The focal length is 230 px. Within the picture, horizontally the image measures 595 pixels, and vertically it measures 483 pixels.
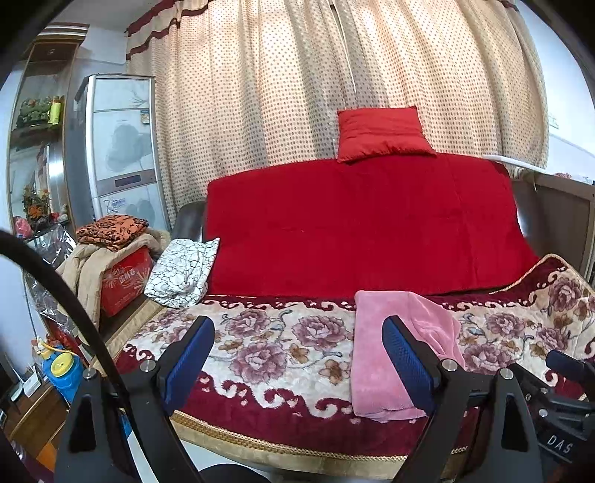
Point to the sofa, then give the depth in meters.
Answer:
[282, 357], 0.467 meters

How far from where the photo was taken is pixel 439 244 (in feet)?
2.158

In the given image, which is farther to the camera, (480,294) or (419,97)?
(419,97)

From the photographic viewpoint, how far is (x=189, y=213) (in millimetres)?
1187

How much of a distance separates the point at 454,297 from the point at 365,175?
0.539 meters

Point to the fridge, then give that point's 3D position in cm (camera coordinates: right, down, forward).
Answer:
(118,141), at (-99.0, -63.6, 85.4)

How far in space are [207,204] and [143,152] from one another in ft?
2.022

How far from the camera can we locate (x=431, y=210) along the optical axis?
0.689 m

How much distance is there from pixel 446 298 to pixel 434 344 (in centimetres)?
36.0

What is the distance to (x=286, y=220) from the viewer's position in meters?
0.857

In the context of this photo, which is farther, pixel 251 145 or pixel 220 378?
pixel 251 145

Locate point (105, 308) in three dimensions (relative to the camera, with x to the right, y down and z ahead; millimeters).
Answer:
(-696, 194, 593)

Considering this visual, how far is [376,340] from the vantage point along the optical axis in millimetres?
385

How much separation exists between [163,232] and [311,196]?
2.523 feet

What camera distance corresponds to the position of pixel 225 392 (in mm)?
396

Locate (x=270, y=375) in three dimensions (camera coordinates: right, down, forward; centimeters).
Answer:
(-5.3, 25.0, 42.3)

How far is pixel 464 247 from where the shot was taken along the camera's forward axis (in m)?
0.619

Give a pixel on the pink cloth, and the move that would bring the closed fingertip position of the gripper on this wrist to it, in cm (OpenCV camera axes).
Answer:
[372, 357], offset (13.4, 14.4, 22.3)

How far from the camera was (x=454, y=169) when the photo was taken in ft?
2.202

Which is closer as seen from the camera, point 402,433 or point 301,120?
point 402,433
